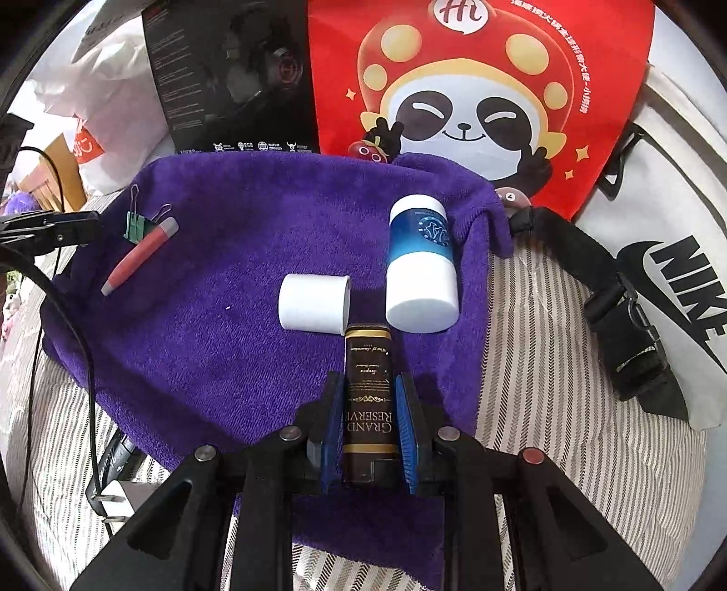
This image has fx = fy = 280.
How far from the surface at 193,211 is the surface at 482,453, in cm? Answer: 26.0 cm.
Report the depth difference of the surface at 214,170 with respect to the surface at 450,117. I need it in cm. Answer: 5.0 cm.
Is the separation between the surface at 230,355 and the camera under 6 cm? Write 1 for yes and 0 for no. Answer: 0
is the surface at 193,211 more distant from the lens than the surface at 482,453
Write 1 for yes and 0 for no. Answer: 1
Compare the depth of the surface at 213,502 and the surface at 296,357; which is closer to the camera? Answer: The surface at 213,502.
Can you measure the surface at 296,357 to the surface at 230,355, in cm? Answer: 3.8 cm.
